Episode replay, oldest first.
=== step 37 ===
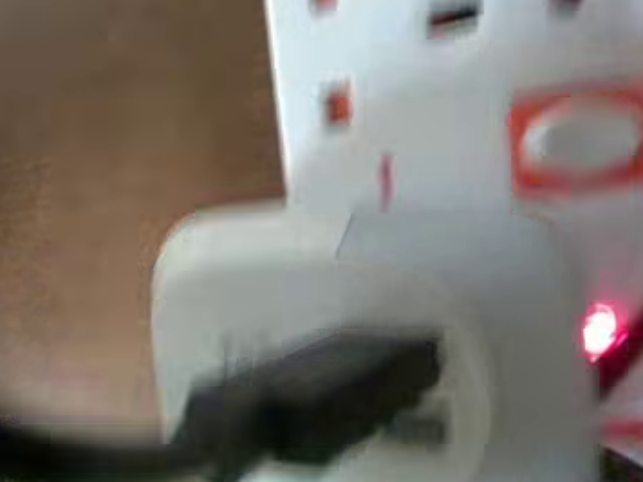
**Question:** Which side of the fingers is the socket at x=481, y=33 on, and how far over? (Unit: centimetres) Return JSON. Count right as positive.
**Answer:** {"right_cm": 3.4}

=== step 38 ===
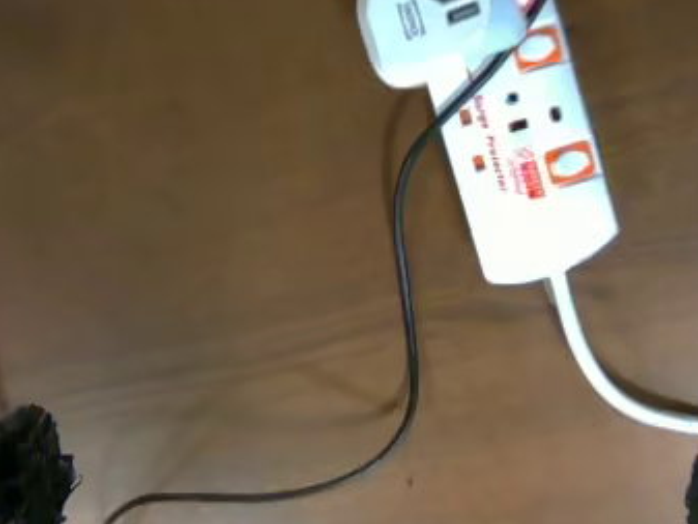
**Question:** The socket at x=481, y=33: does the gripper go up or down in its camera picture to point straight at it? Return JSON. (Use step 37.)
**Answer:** {"answer": "up"}

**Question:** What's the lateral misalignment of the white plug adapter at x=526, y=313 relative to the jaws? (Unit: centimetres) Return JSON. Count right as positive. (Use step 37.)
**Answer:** {"right_cm": 3.0}

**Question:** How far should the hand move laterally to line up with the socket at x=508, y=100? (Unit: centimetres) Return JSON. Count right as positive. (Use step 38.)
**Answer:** {"right_cm": 5.4}

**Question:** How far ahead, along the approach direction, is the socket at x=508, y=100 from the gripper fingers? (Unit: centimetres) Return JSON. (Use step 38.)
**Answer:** {"answer_cm": 22.7}

